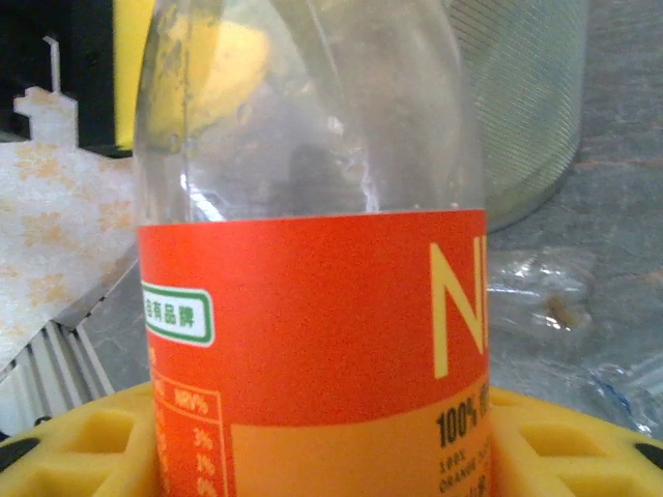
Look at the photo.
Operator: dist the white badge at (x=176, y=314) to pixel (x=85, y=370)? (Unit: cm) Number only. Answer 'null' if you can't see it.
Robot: 55.8
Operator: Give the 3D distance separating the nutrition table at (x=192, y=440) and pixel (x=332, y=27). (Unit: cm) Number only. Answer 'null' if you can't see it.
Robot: 6.3
